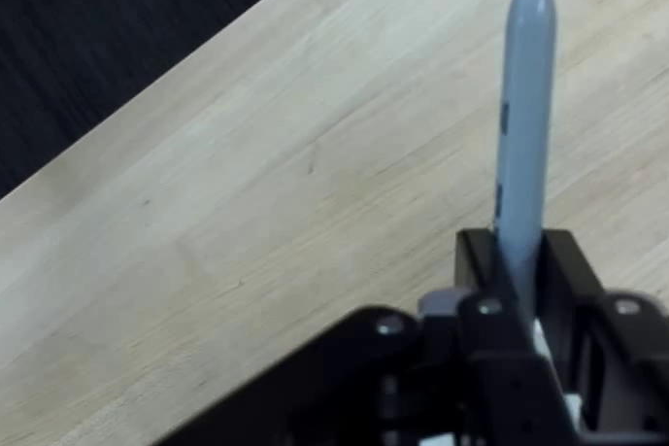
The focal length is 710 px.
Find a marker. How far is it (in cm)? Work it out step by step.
Position in the image: (526, 119)
Edge pixels: (498, 149), (548, 153)
Apparent span = √((548 − 498)² + (153 − 149)²) = 50 px
Real span ≈ 1.1 cm
Distance = focal length × real span ÷ apparent span = 710 × 1.1 ÷ 50 = 15.6 cm
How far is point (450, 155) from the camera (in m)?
0.32
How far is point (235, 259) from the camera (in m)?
0.33
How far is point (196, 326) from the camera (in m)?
0.33
